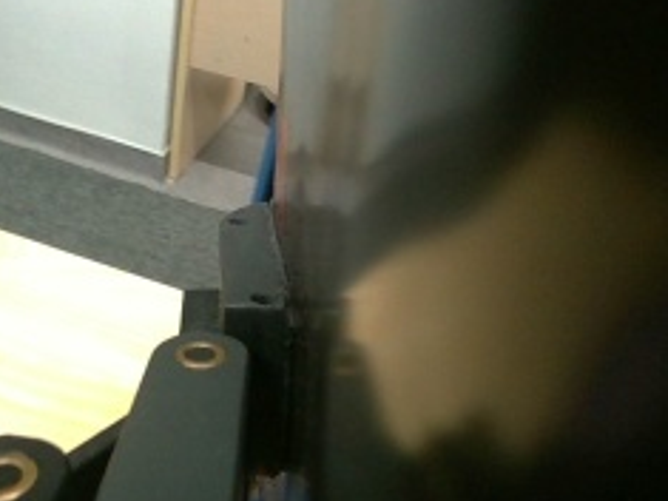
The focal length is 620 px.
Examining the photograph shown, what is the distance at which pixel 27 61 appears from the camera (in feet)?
4.81

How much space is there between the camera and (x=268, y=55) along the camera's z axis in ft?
4.56

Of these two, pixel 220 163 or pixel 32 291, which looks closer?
pixel 32 291

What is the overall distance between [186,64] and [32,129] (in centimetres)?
52.0

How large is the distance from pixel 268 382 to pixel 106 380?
0.27m

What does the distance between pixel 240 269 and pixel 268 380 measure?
2.0cm

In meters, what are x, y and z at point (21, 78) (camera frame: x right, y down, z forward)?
(-0.822, -0.455, 1.499)

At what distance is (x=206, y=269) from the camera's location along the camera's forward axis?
54.61 inches

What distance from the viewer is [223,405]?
0.245ft

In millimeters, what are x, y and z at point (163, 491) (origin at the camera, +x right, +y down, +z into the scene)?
(-17, 24, 61)

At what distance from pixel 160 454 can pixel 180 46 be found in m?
1.44

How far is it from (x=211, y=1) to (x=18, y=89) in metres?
0.61

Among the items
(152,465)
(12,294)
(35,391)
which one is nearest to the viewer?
(152,465)

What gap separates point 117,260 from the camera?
52.59 inches

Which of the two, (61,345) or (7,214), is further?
(7,214)

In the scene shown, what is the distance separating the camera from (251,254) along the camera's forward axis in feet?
0.37

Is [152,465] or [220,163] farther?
[220,163]

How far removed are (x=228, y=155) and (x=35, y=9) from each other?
0.65 metres

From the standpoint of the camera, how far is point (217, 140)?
5.975 ft

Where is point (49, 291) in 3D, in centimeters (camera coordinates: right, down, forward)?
(-18.5, 2.8, 38.1)

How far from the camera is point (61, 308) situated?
0.37 metres

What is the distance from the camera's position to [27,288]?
1.237 feet

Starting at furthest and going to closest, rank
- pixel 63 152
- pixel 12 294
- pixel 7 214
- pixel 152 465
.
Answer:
pixel 63 152
pixel 7 214
pixel 12 294
pixel 152 465
